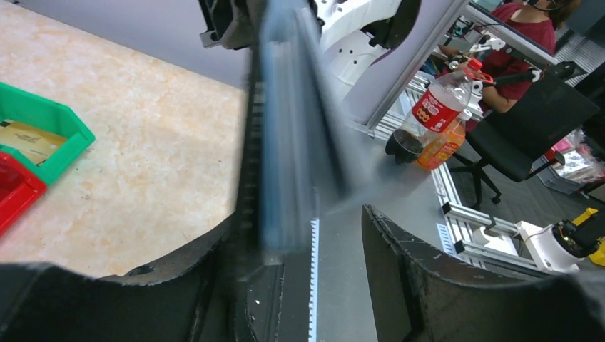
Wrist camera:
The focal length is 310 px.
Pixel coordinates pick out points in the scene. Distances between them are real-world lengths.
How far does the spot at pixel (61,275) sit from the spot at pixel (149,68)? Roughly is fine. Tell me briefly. Best guess: 853 mm.
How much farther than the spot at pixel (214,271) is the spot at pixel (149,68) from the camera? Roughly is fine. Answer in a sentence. It's 675 mm farther away.
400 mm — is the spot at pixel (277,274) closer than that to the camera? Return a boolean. false
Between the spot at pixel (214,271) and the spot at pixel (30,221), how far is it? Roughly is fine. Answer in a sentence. The distance is about 519 mm.
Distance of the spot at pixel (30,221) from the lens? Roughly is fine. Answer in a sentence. I'd say 442 mm.
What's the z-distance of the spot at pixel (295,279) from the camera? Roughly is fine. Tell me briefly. Depth: 546 mm.
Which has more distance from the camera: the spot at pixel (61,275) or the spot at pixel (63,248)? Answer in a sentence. The spot at pixel (63,248) is farther.
